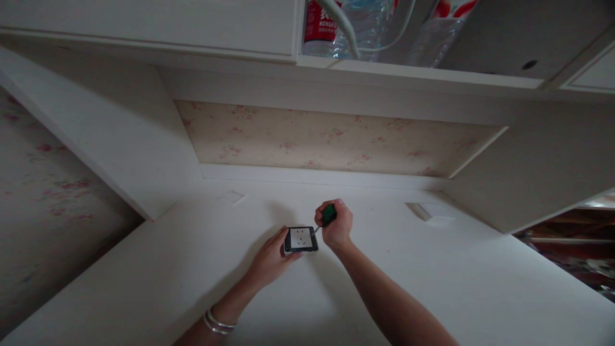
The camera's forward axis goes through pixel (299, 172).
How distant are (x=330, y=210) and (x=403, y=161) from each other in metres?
0.588

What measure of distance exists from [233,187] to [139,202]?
11.29 inches

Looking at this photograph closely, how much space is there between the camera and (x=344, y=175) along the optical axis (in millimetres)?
690

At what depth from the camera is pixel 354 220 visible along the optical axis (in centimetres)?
59.3

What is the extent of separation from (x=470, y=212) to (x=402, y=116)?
2.045 ft

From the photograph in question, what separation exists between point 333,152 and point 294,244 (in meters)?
0.456

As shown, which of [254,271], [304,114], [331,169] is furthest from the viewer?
[331,169]

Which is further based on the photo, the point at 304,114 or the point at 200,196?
the point at 200,196

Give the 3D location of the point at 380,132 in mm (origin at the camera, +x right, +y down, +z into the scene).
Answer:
(308, -202, 565)

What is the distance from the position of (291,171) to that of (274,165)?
0.082 metres

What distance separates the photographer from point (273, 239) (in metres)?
0.377

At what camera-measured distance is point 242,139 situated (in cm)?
58.7

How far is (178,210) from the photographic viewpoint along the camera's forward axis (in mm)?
516

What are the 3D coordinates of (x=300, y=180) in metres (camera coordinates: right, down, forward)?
(0.002, 0.049, 0.665)

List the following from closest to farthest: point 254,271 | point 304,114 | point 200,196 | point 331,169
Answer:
1. point 254,271
2. point 304,114
3. point 200,196
4. point 331,169

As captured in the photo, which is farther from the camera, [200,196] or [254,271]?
[200,196]

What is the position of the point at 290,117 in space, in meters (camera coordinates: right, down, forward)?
(-0.030, -0.251, 0.516)

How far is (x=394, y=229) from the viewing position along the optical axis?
57.0 centimetres

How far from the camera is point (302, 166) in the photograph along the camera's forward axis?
68.0 cm

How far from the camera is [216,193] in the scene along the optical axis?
594 millimetres

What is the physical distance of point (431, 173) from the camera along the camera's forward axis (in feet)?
2.415

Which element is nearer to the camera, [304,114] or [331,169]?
[304,114]

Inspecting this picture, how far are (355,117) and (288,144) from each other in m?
0.274
